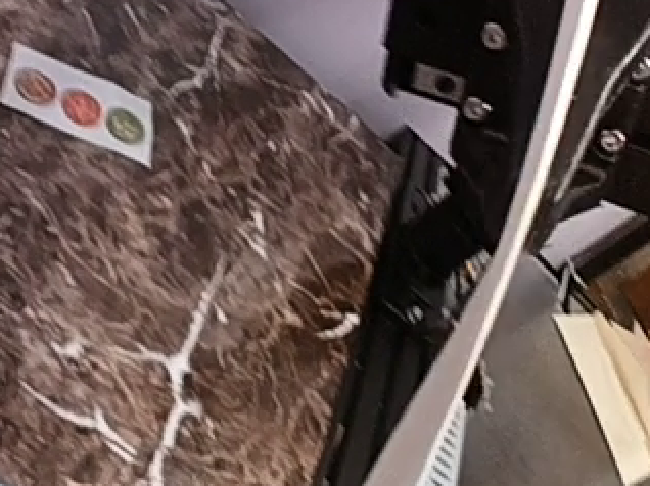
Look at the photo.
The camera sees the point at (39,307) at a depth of 36 centimeters.
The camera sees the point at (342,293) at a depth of 55 centimeters.
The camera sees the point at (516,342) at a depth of 71 centimeters.
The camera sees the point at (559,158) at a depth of 13 centimeters.
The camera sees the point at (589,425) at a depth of 73 centimeters.
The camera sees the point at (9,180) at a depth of 39 centimeters.
